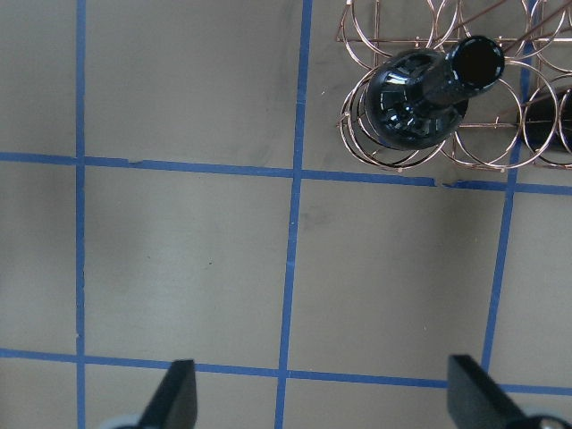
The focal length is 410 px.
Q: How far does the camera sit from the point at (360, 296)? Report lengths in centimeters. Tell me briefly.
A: Roughly 47.9 cm.
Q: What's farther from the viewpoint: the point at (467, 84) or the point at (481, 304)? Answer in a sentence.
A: I think the point at (481, 304).
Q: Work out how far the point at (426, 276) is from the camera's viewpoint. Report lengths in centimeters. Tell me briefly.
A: Looks like 47.4 cm.
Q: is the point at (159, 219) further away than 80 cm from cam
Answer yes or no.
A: no
